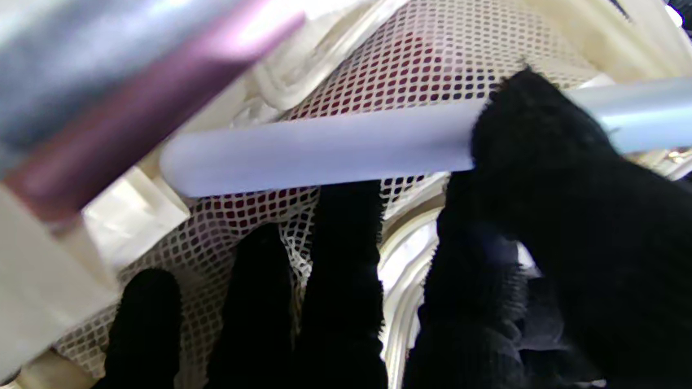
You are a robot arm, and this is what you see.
In this image, the point at (x=116, y=342) is behind the point at (x=608, y=214) by roughly 4 cm.
From the viewpoint of this photo, the point at (x=463, y=238) is 12 cm away.
The camera is separated from the point at (x=466, y=272) by 12 cm.
